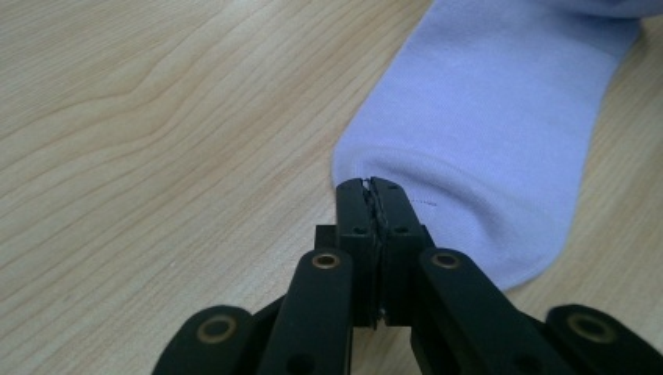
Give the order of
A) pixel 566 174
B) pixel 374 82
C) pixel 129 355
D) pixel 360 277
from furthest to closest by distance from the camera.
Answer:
1. pixel 374 82
2. pixel 566 174
3. pixel 129 355
4. pixel 360 277

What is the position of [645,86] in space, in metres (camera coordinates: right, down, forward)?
(0.129, -0.042, 0.139)

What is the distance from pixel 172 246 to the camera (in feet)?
0.366

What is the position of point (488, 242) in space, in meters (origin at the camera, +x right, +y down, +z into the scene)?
(0.045, 0.016, 0.096)

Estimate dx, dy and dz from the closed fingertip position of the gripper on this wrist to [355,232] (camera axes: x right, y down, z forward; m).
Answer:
(-0.004, 0.003, -0.035)

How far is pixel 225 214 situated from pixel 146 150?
0.042 meters

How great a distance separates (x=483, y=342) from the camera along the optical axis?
0.050 meters

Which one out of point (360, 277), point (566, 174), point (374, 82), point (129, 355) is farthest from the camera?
point (374, 82)

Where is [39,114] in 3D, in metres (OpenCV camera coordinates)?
(-0.116, -0.029, 0.133)

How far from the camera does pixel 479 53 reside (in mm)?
144

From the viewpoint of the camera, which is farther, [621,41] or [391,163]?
[621,41]

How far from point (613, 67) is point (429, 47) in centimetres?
7.8

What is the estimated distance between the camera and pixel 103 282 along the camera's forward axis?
0.107 meters

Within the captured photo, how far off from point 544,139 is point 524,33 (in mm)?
54

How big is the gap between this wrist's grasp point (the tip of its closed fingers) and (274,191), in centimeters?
3.1

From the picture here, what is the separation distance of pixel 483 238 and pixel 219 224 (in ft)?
0.274

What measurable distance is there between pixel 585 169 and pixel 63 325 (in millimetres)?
182

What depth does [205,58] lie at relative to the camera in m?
0.146

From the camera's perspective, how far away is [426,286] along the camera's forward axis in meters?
0.066

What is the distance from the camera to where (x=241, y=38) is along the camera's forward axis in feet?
0.497

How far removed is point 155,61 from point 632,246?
0.635ft

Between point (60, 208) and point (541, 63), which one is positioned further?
point (541, 63)

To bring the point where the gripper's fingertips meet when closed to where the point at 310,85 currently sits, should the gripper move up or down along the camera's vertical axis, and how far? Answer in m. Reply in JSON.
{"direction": "up", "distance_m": 0.050}

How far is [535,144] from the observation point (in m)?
0.126

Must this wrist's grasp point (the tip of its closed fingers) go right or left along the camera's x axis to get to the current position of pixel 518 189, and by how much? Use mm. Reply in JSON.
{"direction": "right", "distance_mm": 55}

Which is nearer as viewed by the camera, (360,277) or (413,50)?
(360,277)

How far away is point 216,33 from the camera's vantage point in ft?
0.501
